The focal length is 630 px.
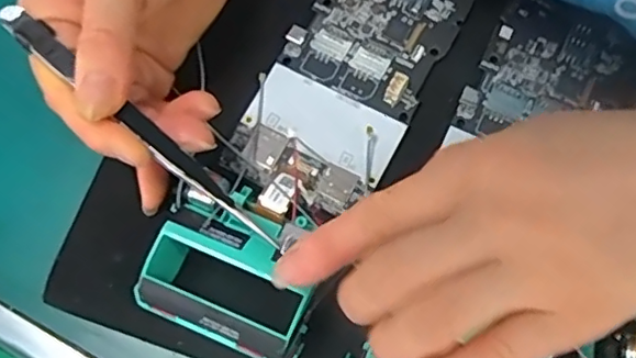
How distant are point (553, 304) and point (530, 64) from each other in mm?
145

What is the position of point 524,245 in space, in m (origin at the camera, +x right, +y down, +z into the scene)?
(0.061, 0.020, 0.182)

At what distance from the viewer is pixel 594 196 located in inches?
7.28

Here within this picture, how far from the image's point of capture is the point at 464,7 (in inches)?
11.88

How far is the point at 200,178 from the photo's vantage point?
234 mm

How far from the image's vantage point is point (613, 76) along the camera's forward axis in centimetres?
28.7

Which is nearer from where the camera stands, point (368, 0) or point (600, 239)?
point (600, 239)

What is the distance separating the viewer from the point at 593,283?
0.594 feet

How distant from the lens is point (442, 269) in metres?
0.18

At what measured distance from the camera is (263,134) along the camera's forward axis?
287mm

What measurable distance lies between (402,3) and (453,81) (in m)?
0.04

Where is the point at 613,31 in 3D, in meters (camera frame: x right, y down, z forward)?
(0.139, -0.069, 0.293)

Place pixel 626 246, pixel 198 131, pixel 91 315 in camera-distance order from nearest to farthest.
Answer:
pixel 626 246, pixel 198 131, pixel 91 315

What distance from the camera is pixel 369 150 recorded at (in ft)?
0.92

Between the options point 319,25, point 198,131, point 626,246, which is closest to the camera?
point 626,246

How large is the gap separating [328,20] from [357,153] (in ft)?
0.22

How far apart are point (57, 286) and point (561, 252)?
0.21 metres

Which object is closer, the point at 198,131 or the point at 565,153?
the point at 565,153

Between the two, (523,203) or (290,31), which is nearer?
(523,203)

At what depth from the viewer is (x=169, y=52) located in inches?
11.15

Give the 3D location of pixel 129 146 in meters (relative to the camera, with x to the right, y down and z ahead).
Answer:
(-0.067, -0.011, 0.231)

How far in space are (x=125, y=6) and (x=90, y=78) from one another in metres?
0.03

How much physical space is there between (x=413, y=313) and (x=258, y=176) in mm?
123
